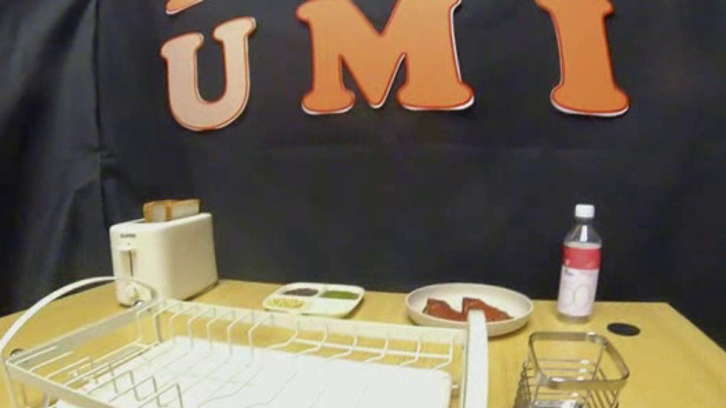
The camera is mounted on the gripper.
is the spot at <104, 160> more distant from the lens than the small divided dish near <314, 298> Yes
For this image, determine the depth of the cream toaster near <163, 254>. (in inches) 25.4in
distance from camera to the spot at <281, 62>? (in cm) 93.6cm
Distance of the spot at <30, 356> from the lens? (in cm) 30.1cm
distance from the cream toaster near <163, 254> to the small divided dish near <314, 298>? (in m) 0.276m
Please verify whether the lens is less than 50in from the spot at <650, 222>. Yes
